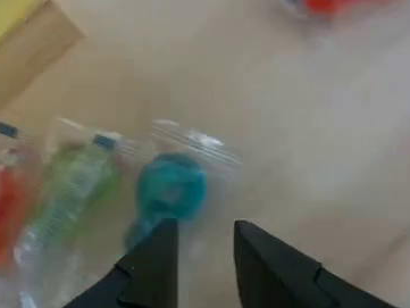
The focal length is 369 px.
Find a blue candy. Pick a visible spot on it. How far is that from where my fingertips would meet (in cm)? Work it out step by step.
Where the fingertips would meet: pixel (207, 236), depth ≈ 11.0 cm
Blue candy: pixel (170, 187), depth ≈ 13.9 cm
Forward = object depth − fingertip depth = 13.9 − 11.0 = 2.9 cm
Right of the fingertips ≈ -1.1 cm
Down from the fingertips ≈ -1.3 cm
Straight-line distance = √(forward² + right² + down²) = √(2.9² + (-1.1)² + (-1.3)²) = 3.4 cm
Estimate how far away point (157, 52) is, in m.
0.147
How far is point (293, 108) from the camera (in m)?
0.143
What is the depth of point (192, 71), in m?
0.145
